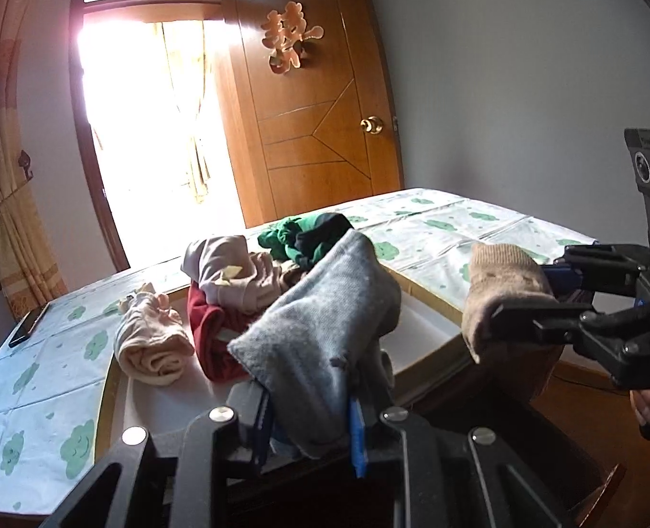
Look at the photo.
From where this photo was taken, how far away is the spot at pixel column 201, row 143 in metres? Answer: The spot at pixel column 201, row 143 sits about 2.200 m away.
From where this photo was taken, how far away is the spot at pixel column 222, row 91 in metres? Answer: The spot at pixel column 222, row 91 sits about 1.295 m away.
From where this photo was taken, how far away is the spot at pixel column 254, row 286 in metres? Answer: The spot at pixel column 254, row 286 sits about 0.242 m away.
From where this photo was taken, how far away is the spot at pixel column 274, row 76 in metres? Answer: The spot at pixel column 274, row 76 sits about 1.090 m away.
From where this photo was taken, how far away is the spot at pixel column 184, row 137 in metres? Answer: The spot at pixel column 184, row 137 sits about 2.083 m away.
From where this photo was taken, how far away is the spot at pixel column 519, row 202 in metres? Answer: The spot at pixel column 519, row 202 sits about 0.819 m away.
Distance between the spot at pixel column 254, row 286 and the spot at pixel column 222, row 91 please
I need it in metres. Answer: It's about 1.491 m.
